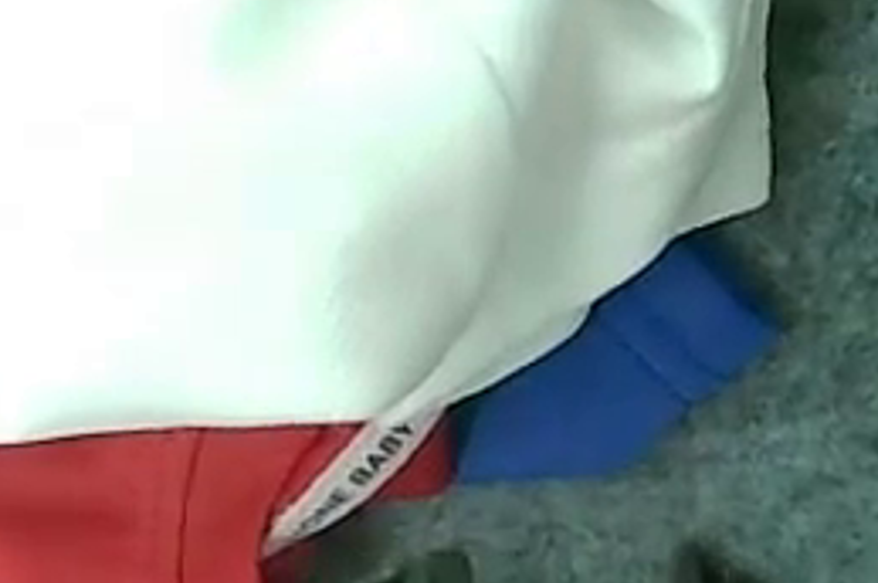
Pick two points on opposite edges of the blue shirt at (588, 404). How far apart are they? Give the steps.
Actual span ≈ 5.2 cm
Edges: (485, 483), (752, 279)
Span in the image = √((752 − 485)² + (483 − 279)²) = 336 px
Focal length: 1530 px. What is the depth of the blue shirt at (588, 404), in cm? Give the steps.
Depth = focal length × actual span / span in the image = 1530 × 5.2 / 336 = 23.7 cm
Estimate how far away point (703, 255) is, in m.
0.232
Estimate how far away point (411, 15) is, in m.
0.171
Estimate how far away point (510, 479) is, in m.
0.240
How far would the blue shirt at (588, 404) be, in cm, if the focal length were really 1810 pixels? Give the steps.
Depth = focal length × actual span / span in the image = 1810 × 5.2 / 336 = 28.0 cm
